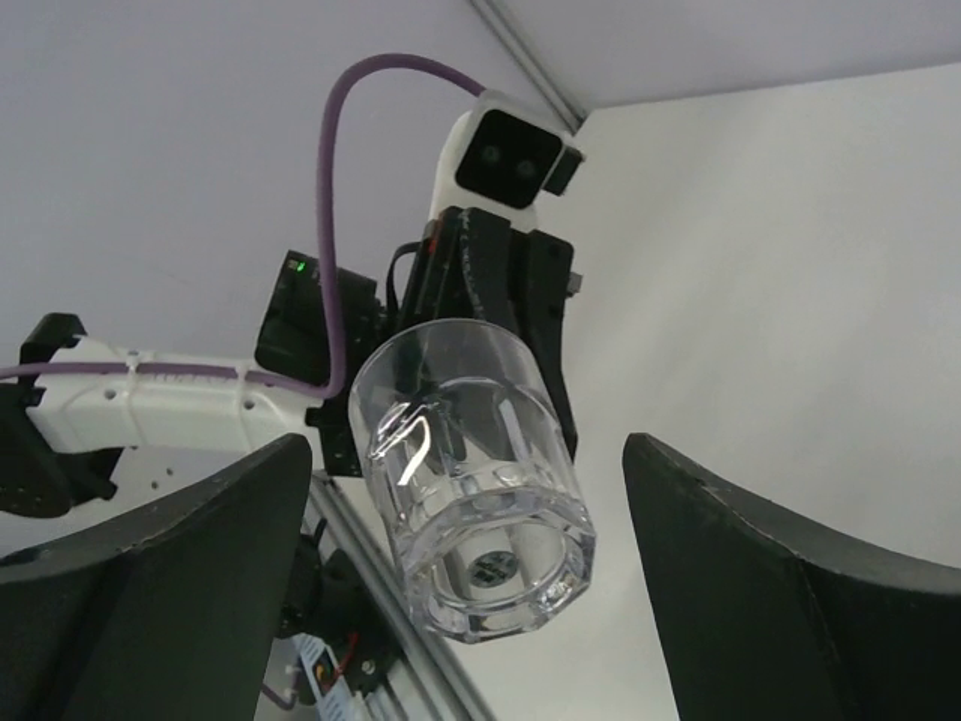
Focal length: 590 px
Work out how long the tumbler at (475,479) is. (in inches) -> Maybe 3.6 in.
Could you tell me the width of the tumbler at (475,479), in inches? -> 2.1 in, roughly.
